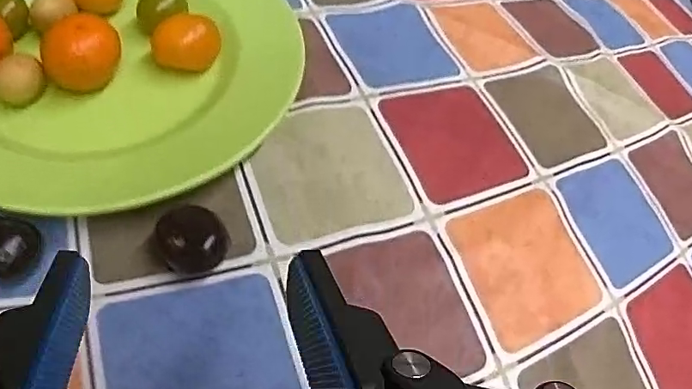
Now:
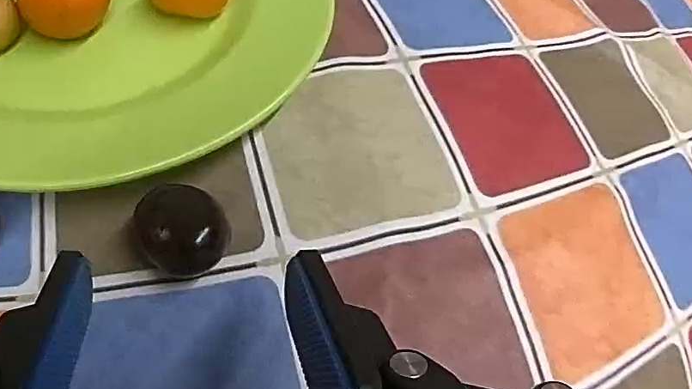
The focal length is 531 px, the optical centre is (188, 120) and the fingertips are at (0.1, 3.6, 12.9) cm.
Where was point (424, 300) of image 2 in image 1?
[389, 287]
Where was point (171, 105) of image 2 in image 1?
[176, 143]
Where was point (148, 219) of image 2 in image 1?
[165, 233]
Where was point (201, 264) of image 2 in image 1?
[208, 266]
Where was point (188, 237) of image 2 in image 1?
[198, 245]
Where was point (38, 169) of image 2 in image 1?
[70, 198]
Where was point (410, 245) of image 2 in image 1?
[374, 245]
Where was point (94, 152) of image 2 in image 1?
[116, 182]
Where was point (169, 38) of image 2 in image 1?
[170, 88]
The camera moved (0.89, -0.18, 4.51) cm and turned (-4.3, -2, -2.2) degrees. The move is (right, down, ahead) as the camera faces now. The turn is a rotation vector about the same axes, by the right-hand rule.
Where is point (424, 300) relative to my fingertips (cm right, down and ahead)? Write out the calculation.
In image 1: (389, 287)
Lens distortion: large, but it has little effect on this depth
Without the rotation = (389, 287) rotated by (4.3, 2, 2.2) degrees = (400, 254)
Disparity in y = 254 - 300 = -46 px
Pixels from centre = 254 - 120 = 134 px
Depth = (focal length * move down - pixels from centre * move ahead) / disparity = (531 * (-0.18) - 134 * 4.51) / (-46) = (-95.58 - 604.34) / (-46) = -699.92 / (-46) = 15.2 cm
Right of the camera ≈ 7.6 cm
Down from the camera ≈ 5.8 cm
Offset = (right, down, depth) - fingertips = (7.6, 5.8, 15.2) - (0.1, 3.6, 12.9) = (7.5, 2.2, 2.3) cm
Between the fingers? no
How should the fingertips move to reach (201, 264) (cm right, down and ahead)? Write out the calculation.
In image 1: (208, 266)
Lens distortion: small
Without the rotation = (208, 266) rotated by (4.3, 2, 2.2) degrees = (221, 225)
Disparity in y = 225 - 264 = -39 px
Pixels from centre = 225 - 120 = 105 px
Depth = (focal length * move down - pixels from centre * move ahead) / disparity = (531 * (-0.18) - 105 * 4.51) / (-39) = (-95.58 - 473.55) / (-39) = -569.13 / (-39) = 14.6 cm
Right of the camera = (x - centre x) * depth / focal length = (201 - 188) * 14.6 / 531 = 0.4 cm
Down from the camera = (y - centre y) * depth / focal length = (264 - 120) * 14.6 / 531 = 4.0 cm
Offset = (right, down, depth) - fingertips = (0.4, 4.0, 14.6) - (0.1, 3.6, 12.9) = (0.3, 0.4, 1.7) cm
Between the fingers? no
